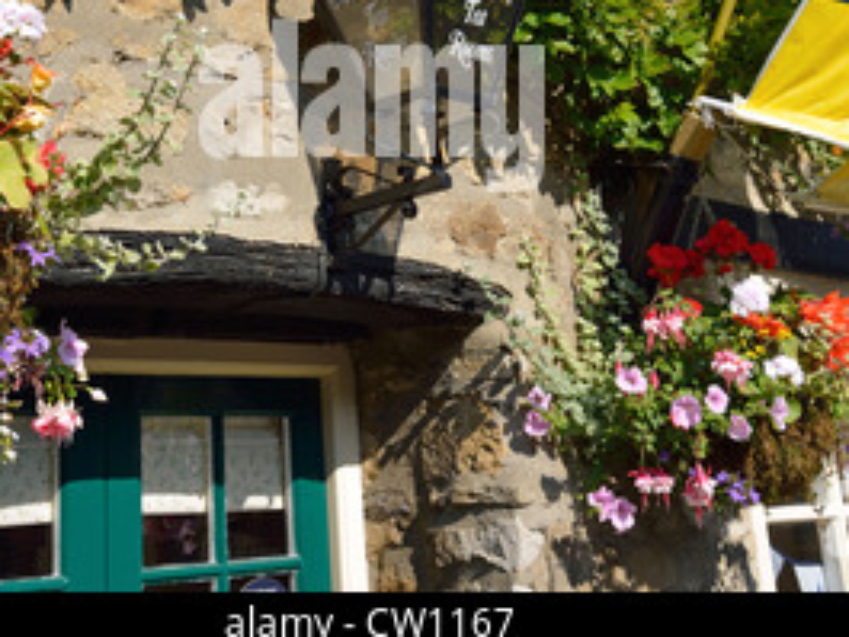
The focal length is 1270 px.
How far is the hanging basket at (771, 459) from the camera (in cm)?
327.3
